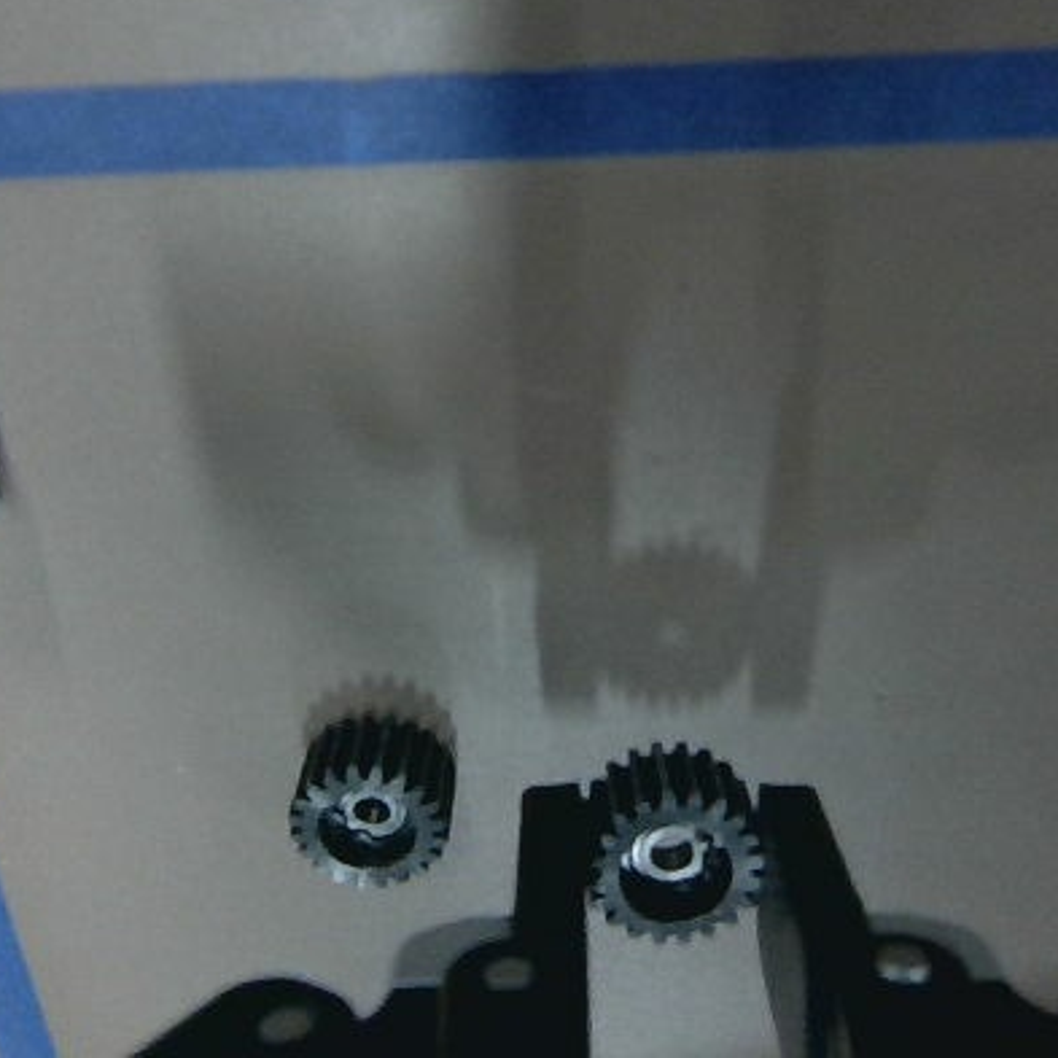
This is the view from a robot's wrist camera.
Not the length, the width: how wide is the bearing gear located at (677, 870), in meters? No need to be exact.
0.02
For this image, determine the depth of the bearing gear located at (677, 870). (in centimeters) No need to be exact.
14
